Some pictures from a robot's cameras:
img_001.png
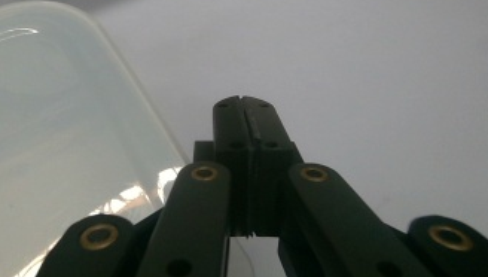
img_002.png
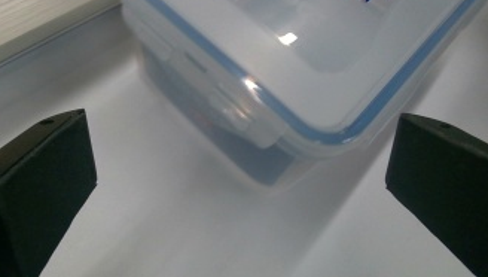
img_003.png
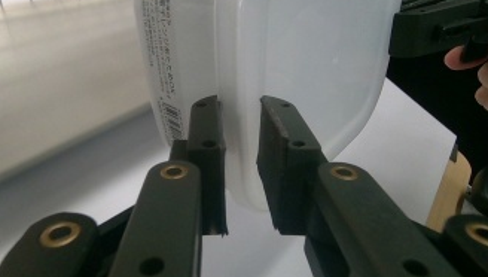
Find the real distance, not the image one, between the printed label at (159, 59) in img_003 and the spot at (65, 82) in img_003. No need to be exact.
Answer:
6 inches
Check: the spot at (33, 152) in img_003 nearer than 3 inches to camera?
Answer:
nope
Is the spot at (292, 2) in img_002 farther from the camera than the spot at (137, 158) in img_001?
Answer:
nope
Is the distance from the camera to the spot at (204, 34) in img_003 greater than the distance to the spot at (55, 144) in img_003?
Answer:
nope
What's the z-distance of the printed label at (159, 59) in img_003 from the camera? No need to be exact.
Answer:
6 inches
